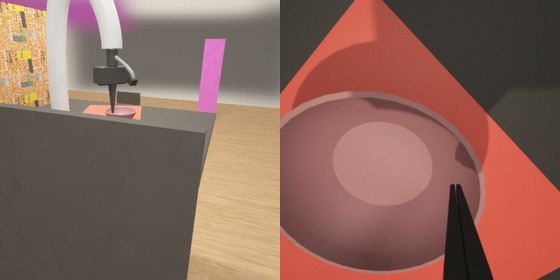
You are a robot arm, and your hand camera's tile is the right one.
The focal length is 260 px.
Prompt: Is it pixel [365, 80] or the bowl near [367, 180] that's farther from the camera?
Response: The bowl near [367, 180]

Prompt: Is it more than 3 inches from the camera to pixel [322, 223]?
Response: Yes

Prompt: How far does pixel [458, 32] lie from the point of view of this shot? A rough figure will do.
Response: Approximately 6 inches

Prompt: I want to know how far pixel [417, 232] is from the camera. A rough figure will do.
Response: Approximately 7 inches

Prompt: Could you estimate how far pixel [456, 136] is from the camera? A rough figure will do.
Response: Approximately 5 inches

Prompt: i need the depth for pixel [548, 254]
A rough figure will do.
Response: Approximately 9 inches

Prompt: Estimate, in the real 3D scene, the distance from pixel [365, 80] to the bowl near [367, 180]. A rough figure will do.
Response: Approximately 3 inches

